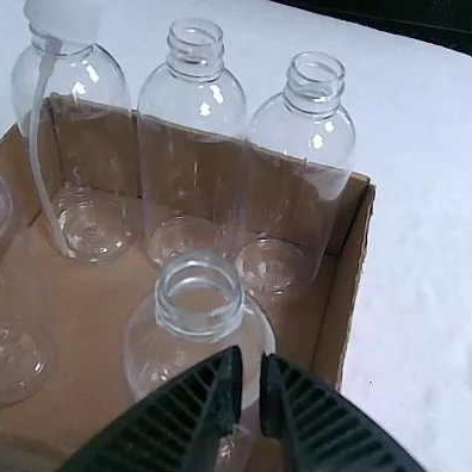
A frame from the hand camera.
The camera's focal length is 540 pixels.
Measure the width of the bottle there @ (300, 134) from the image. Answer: 4.2 centimeters
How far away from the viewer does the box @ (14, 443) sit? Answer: 16.2 centimeters
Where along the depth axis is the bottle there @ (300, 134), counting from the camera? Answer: 19.5 centimeters
